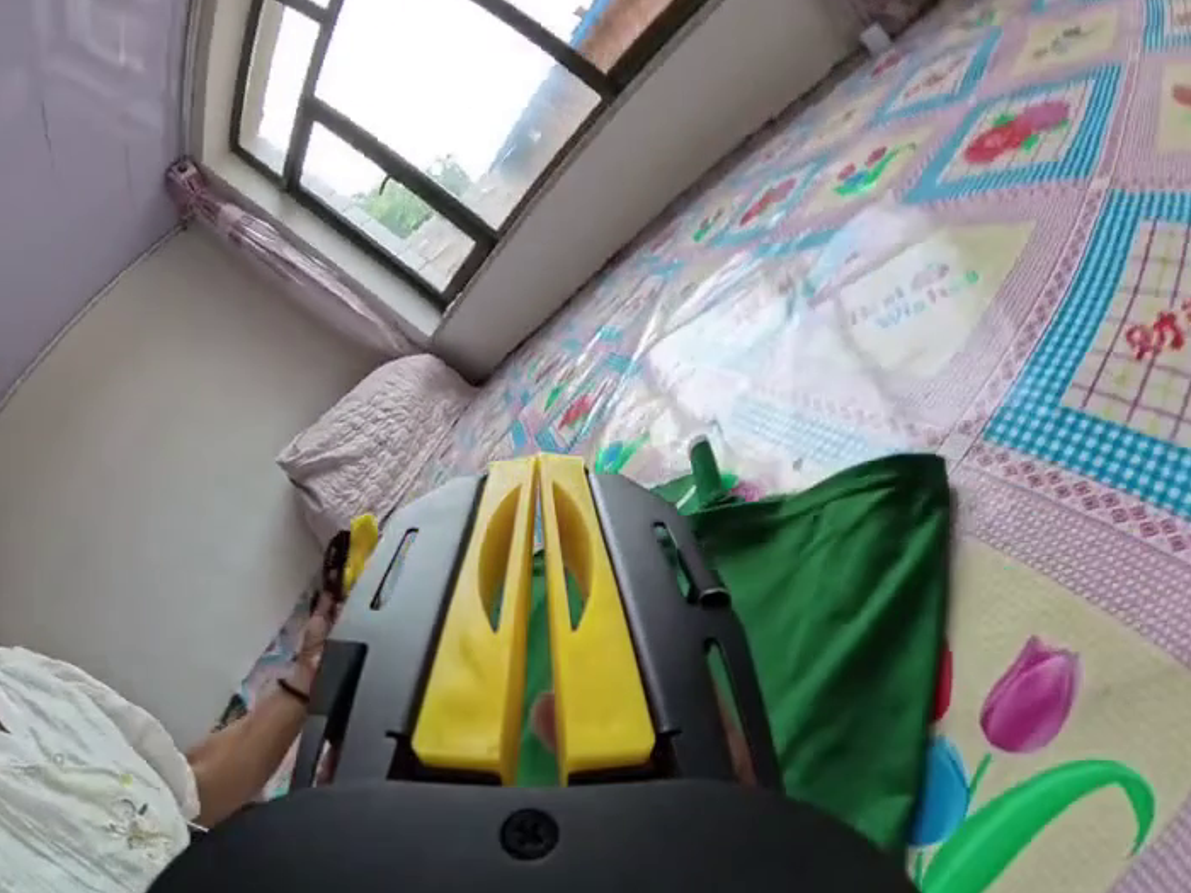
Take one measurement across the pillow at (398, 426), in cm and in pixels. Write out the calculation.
Actual size ≈ 117.2 cm
Endpoints: (303, 508), (458, 376)
Size in pixels = sqrt((458 - 303)^2 + (508 - 376)^2) = 204 px
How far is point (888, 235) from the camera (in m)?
0.48
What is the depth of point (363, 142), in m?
2.12
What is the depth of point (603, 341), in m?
1.23
